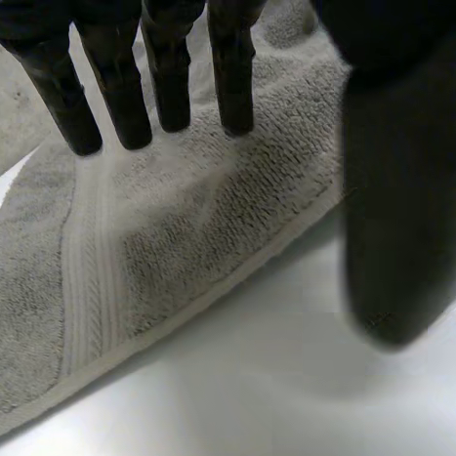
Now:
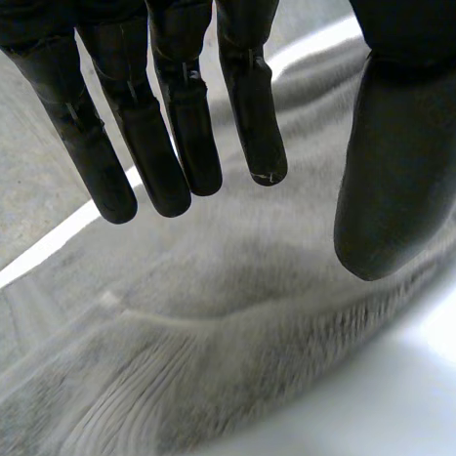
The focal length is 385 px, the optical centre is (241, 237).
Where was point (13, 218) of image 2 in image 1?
out of view
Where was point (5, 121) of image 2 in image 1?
out of view
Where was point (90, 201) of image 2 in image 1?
out of view
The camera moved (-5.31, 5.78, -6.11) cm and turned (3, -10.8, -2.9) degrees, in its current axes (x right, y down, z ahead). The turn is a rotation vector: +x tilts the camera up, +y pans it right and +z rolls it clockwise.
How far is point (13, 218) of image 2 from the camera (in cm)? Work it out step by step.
Match in image 1: out of view, so can't triangulate
Depth by eye ≈ 58.3 cm
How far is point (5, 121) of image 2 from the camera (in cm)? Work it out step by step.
Match in image 1: out of view, so can't triangulate
Depth by eye ≈ 57.5 cm
